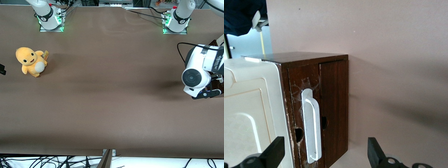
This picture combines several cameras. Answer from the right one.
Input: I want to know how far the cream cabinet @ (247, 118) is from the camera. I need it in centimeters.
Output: Roughly 25.1 centimeters
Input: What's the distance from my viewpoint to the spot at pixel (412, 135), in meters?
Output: Roughly 0.338 meters
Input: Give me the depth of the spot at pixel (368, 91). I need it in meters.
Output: Roughly 0.396 meters
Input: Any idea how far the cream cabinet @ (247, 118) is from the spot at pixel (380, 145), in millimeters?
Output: Roughly 353 millimeters
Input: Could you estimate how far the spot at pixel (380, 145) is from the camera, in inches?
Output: Roughly 16.2 inches
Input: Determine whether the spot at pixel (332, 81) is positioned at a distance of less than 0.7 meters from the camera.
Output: Yes
